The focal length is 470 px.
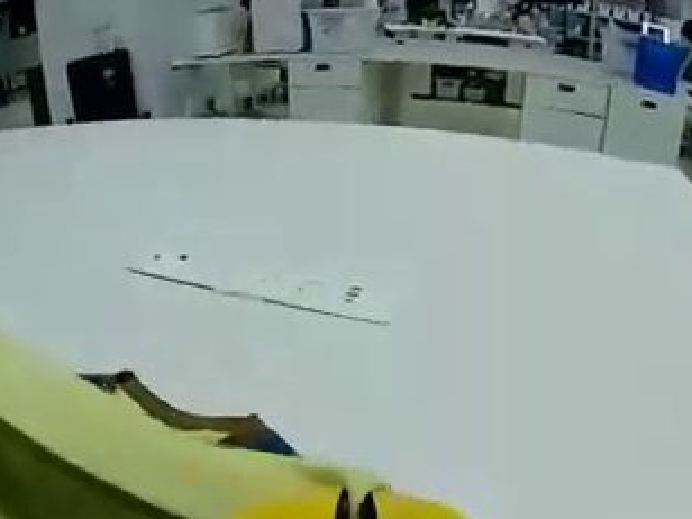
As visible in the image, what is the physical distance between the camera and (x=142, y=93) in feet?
8.247

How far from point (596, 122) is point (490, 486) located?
2.078 meters

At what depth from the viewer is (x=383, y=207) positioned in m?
0.602

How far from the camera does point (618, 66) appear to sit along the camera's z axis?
85.49 inches

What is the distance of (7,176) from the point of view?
85.0 cm

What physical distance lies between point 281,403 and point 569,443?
20.4cm

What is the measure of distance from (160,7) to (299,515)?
310.0 cm

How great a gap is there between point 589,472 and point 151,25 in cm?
300.3

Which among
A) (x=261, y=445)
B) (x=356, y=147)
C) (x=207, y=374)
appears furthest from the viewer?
(x=356, y=147)

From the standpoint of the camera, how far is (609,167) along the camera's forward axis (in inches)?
29.79

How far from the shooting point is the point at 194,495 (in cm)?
13.3

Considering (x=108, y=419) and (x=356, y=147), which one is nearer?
(x=108, y=419)

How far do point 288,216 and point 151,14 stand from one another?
258.9 cm

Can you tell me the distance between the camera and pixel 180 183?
71.3 cm

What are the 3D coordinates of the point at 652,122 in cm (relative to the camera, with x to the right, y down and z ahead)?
(140.3, -63.6, 177.8)

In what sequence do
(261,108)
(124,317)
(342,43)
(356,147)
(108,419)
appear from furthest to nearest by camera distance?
(261,108) → (342,43) → (356,147) → (124,317) → (108,419)

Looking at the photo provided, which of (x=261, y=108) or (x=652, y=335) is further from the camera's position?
(x=261, y=108)

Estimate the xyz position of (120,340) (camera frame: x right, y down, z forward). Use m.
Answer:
(-0.202, 0.072, 0.385)

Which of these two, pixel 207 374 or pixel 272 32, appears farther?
pixel 272 32

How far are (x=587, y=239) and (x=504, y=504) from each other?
383mm

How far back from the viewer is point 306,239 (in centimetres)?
53.7

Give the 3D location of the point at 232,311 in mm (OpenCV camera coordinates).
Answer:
(-103, 47, 422)

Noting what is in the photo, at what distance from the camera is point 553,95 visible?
6.264 feet
